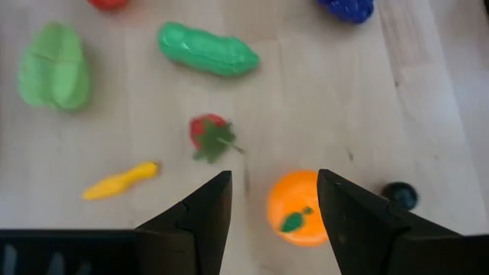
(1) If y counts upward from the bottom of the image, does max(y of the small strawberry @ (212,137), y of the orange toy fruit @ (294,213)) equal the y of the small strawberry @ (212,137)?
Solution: yes
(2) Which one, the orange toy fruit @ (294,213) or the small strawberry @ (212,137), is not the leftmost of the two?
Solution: the orange toy fruit
